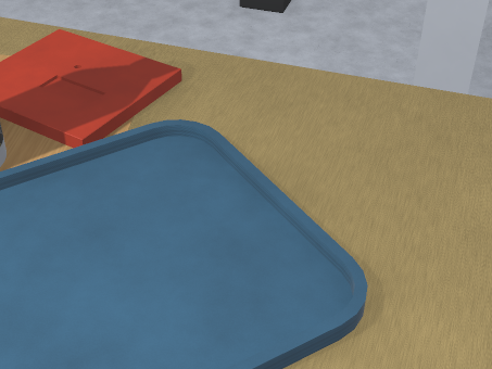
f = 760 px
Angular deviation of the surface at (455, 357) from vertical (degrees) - 90°
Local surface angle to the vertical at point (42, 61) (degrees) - 90°
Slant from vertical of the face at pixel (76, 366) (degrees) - 90°
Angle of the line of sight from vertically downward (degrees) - 52°
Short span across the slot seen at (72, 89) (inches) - 0.9 inches
